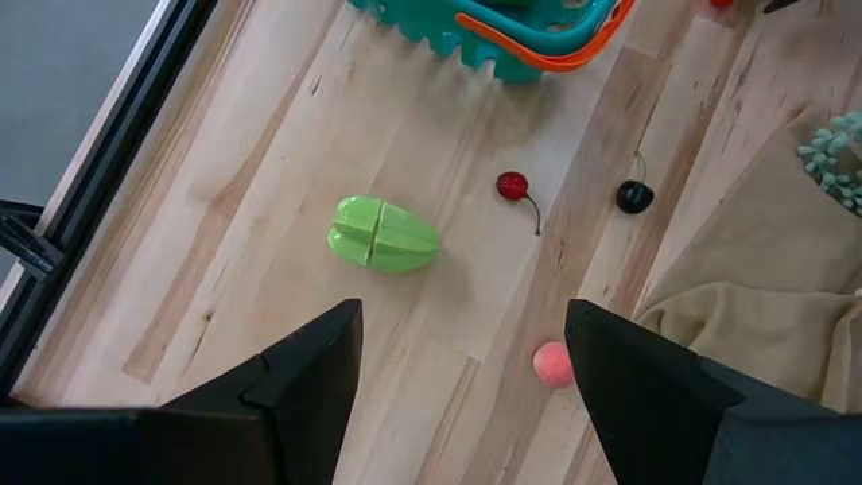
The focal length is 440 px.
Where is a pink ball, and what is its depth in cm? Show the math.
Location: (552, 364)
Edges: (545, 343), (559, 388)
Size in pixels = sqrt((559 - 545)^2 + (388 - 343)^2) = 47 px
Real size: about 3.3 cm
Depth = focal length * real size / size in pixels = 440 * 3.3 / 47 = 30.9 cm
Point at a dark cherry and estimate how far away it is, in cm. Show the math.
Location: (636, 196)
Edges: (616, 197), (653, 197)
Size in pixels = 653 - 616 = 37 px
Real size: about 2.6 cm
Depth = focal length * real size / size in pixels = 440 * 2.6 / 37 = 30.9 cm
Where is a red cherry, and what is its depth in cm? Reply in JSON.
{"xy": [513, 183], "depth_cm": 32.4}
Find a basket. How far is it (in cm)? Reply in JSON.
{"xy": [499, 33], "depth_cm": 27.5}
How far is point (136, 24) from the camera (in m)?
1.138
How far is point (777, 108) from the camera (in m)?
0.342
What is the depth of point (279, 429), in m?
0.059
